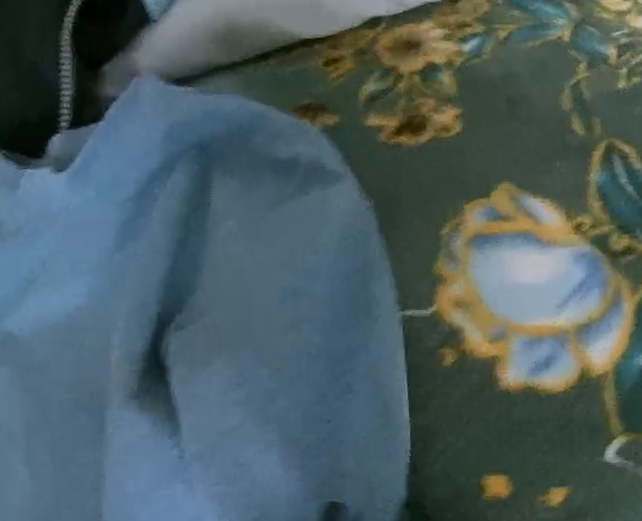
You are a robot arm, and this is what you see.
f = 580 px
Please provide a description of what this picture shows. The picture shows a plain light blue cloth item lying on a dark green floral fabric, with black material bearing a toothed strip and a pale cloth near the upper left.
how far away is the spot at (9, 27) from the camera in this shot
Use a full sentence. In this image, the depth of the spot at (9, 27) is roughly 10.9 inches.
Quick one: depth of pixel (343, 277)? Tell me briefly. The photo places pixel (343, 277) at a depth of 7.1 inches.
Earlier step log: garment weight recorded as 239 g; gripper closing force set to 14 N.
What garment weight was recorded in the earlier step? 239 g
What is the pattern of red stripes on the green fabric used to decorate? The green fabric does not have red stripes; it is decorated with a floral pattern.
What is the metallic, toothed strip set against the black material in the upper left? It appears to be a zipper.
